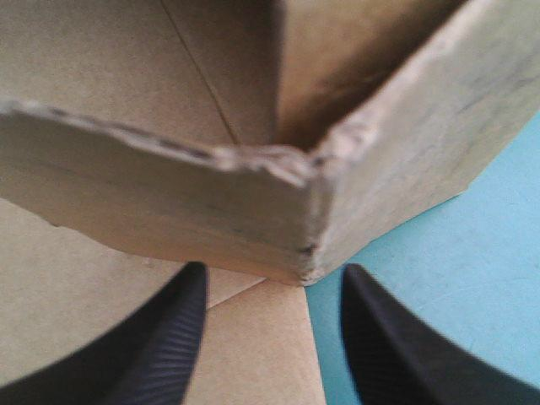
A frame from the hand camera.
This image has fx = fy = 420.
**Question:** Tell me the distance from the viewpoint to pixel [418, 327].
**Answer:** 3.4 in

**Question:** How far off is pixel [58, 369] from whoever took this picture?
**Answer:** 2.7 in

**Question:** How far does the camera sit from pixel [434, 250]?
**Answer:** 8.8 in

**Question:** What is the depth value of pixel [226, 277]?
**Answer:** 8.5 in

**Question:** For this image, determine the depth of pixel [56, 251].
**Answer:** 8.8 in

**Question:** i need the depth for pixel [396, 277]
**Answer:** 8.6 in

**Question:** Let me know the depth of pixel [113, 271].
**Answer:** 8.6 in

**Question:** Please give distance of pixel [418, 327] from pixel [113, 271].
**Answer:** 6.9 in

